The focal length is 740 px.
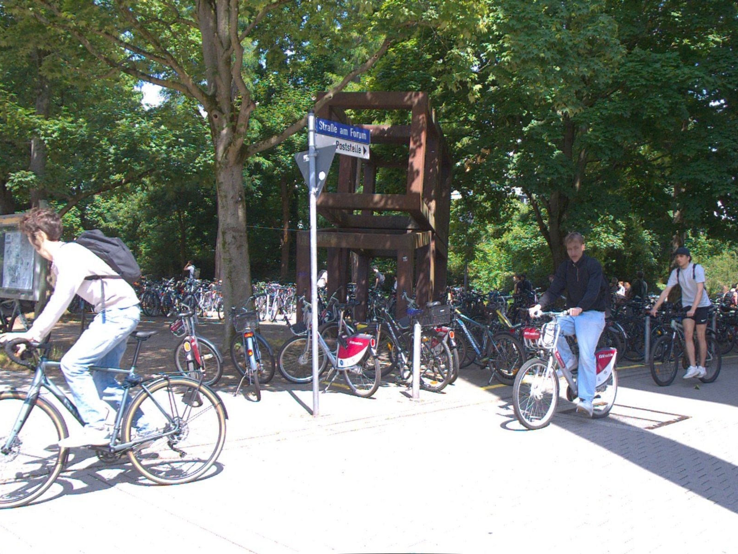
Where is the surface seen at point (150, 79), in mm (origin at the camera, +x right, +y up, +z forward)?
(-3049, 2629, 10489)

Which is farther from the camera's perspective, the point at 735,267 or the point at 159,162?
the point at 735,267

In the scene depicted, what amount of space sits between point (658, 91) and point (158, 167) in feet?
37.4

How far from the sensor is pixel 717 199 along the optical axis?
16.3 meters

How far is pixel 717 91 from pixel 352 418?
31.9 feet

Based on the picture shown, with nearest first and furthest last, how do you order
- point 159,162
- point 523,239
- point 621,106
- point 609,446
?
point 609,446 < point 621,106 < point 159,162 < point 523,239

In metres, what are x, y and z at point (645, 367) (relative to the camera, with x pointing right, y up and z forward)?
(4.50, -1.41, 12.02)

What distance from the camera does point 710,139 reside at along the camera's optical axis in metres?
13.5

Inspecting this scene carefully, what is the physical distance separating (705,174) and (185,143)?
12424 millimetres

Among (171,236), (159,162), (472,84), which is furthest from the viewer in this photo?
(171,236)

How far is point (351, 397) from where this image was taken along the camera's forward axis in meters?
8.47

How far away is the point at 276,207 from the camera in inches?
1738

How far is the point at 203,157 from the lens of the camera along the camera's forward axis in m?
18.9

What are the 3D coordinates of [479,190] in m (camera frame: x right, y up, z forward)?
(3.47, 2.57, 23.25)

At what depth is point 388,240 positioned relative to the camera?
44.8ft

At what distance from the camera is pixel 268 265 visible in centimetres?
4481

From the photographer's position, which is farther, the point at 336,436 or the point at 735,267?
the point at 735,267

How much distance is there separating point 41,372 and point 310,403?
4.47 metres

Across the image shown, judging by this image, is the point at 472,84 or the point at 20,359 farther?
the point at 20,359

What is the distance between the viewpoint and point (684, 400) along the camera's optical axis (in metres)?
9.17

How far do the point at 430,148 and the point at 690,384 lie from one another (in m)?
7.64

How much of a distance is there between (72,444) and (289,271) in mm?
38484

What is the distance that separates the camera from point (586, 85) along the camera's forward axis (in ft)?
31.1
